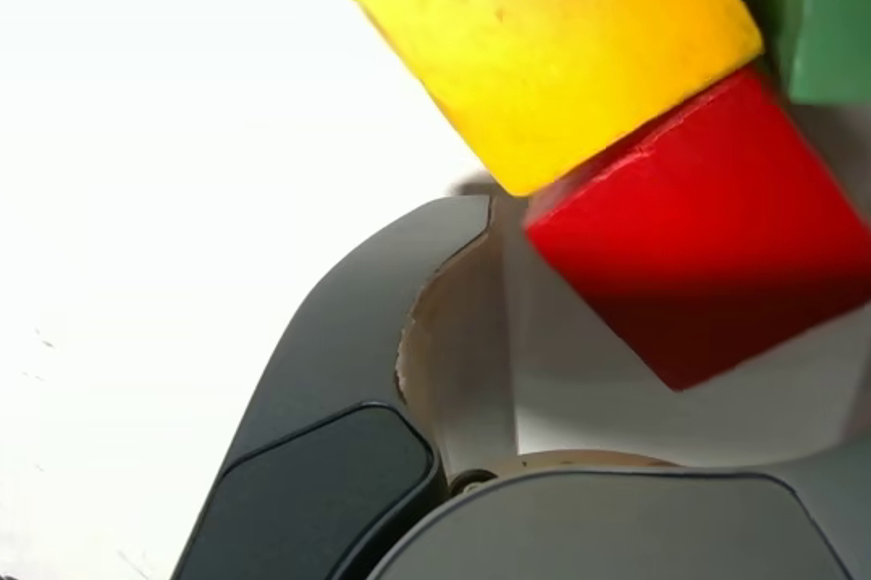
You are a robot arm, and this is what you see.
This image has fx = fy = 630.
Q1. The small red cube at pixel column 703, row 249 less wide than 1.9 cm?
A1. no

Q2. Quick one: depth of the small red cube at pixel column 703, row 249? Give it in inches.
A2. about 3.9 in

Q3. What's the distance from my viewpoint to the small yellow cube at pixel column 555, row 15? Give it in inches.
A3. about 3.3 in

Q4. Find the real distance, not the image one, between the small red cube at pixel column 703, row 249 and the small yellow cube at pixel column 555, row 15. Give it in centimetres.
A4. about 4.2 cm

